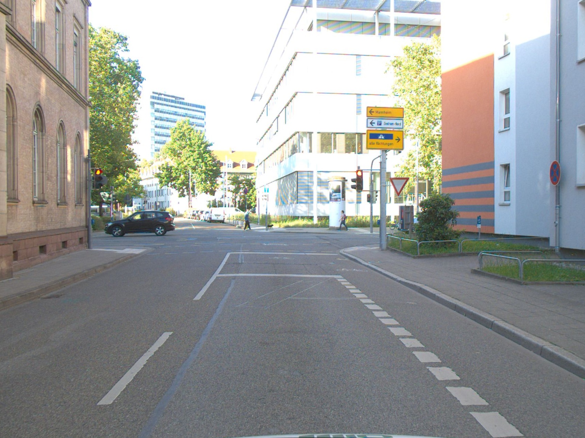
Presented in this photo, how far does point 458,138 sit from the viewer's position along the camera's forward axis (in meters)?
27.2

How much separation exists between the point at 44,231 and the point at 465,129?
17.8m

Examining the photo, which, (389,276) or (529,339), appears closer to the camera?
(529,339)

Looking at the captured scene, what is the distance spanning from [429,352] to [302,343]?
4.93 ft

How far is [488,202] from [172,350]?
20.1 m

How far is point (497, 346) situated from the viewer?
6951 millimetres

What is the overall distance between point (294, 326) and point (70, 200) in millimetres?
16702

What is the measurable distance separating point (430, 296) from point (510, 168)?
41.9 ft

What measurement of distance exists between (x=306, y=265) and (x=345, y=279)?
3590 mm

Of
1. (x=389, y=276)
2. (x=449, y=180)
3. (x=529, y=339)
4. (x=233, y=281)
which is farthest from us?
(x=449, y=180)

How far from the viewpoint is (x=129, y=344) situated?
281 inches

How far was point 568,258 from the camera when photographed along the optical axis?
1442 cm

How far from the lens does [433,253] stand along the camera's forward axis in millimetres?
19550

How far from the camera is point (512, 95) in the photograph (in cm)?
2230

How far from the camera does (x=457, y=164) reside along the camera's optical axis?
2730 centimetres

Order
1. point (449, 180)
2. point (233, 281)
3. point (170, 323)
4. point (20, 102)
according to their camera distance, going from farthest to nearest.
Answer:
1. point (449, 180)
2. point (20, 102)
3. point (233, 281)
4. point (170, 323)

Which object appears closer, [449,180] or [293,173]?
[449,180]

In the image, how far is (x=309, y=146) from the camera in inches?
2326

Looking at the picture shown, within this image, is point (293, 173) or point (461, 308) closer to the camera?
point (461, 308)

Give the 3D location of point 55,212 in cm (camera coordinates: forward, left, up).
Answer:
(2017, 796, 21)

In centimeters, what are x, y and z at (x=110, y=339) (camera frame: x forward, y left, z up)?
(731, 221, -141)

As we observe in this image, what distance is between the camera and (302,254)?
22.6 meters

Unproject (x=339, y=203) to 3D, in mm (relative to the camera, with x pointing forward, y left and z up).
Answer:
(47910, -3858, 1239)
